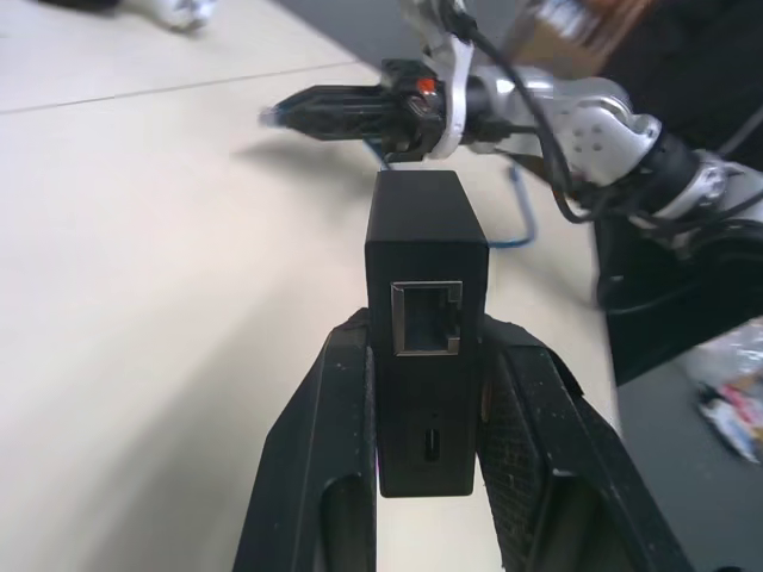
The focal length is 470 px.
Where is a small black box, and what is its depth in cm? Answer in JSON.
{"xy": [425, 241], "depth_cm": 7.4}
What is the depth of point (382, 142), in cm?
32.7
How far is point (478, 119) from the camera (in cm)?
31.5
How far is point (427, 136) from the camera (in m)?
0.311
